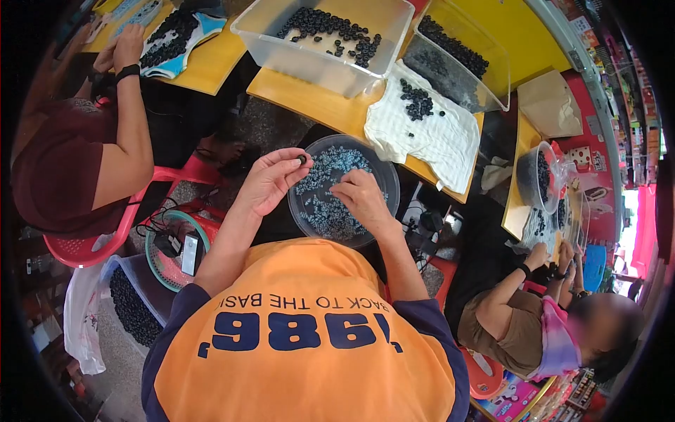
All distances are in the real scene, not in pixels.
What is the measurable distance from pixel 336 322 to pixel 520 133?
813mm

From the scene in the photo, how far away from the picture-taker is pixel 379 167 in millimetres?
485

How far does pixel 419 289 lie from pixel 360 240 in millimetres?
169

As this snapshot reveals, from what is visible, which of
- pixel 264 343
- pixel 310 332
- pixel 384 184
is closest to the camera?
pixel 264 343

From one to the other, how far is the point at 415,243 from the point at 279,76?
2.407ft

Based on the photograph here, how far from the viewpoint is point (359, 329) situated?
226mm

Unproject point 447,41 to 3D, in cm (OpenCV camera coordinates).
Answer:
(34.0, -54.0, 48.0)

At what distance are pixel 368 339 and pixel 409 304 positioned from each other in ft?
0.59

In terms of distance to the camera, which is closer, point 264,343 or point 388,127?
point 264,343

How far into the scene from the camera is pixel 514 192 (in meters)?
0.52

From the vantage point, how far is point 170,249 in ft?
1.61

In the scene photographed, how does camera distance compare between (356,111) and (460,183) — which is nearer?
(356,111)

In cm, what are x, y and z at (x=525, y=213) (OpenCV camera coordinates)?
(62.2, 1.8, 54.0)

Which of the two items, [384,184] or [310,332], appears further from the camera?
[384,184]

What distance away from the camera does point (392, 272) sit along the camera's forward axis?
1.322 feet

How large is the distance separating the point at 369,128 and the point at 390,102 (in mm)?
94

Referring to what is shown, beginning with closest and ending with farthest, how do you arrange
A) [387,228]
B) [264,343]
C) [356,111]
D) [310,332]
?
[264,343]
[310,332]
[387,228]
[356,111]

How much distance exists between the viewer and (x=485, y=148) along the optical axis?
3.776 feet

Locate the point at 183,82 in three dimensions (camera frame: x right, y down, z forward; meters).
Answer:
(-0.336, -0.268, 0.309)

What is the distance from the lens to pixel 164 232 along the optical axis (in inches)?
19.05

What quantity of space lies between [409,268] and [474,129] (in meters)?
0.42

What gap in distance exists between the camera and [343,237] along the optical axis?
47.0 cm

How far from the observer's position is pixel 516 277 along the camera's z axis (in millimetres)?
488
